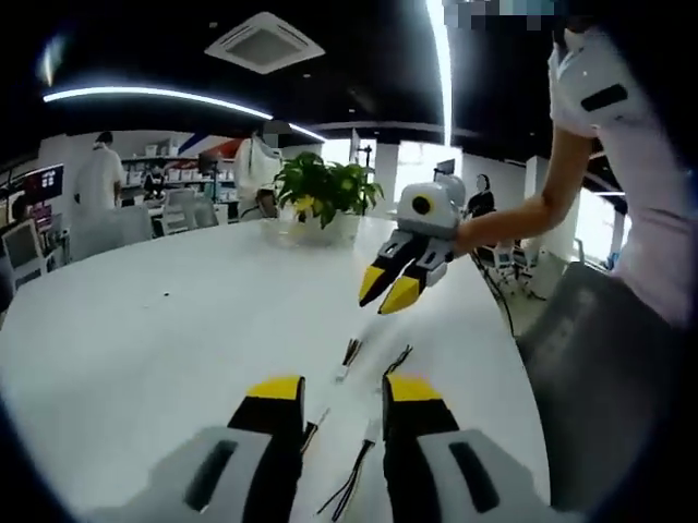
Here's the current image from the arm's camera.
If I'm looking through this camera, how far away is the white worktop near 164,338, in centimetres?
Roughly 22 centimetres
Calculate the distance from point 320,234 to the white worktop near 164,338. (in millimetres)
Roughly 594 millimetres
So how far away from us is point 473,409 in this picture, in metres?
Roughly 0.18 metres
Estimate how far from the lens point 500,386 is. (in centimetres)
Roughly 21 centimetres
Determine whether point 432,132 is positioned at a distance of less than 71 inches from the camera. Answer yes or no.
No
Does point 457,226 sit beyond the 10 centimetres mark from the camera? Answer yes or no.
Yes
